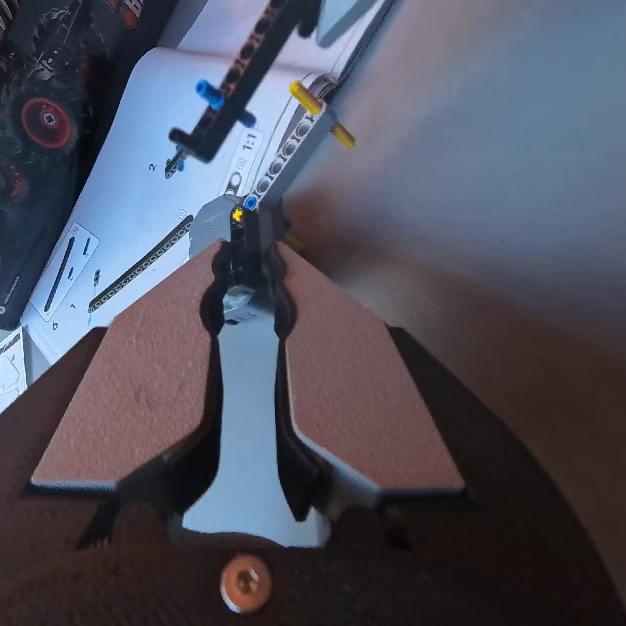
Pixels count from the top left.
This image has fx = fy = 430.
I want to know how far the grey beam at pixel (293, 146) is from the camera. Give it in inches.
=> ~5.8 inches.
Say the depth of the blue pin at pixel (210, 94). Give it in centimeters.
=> ~12.2 centimeters.
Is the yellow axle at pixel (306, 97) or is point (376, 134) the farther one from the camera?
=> Point (376, 134).
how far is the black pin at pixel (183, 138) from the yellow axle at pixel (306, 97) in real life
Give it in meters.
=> ~0.045 meters.
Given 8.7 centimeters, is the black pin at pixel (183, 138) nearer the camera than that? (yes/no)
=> No.
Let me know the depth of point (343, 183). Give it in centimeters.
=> ~18.1 centimeters.
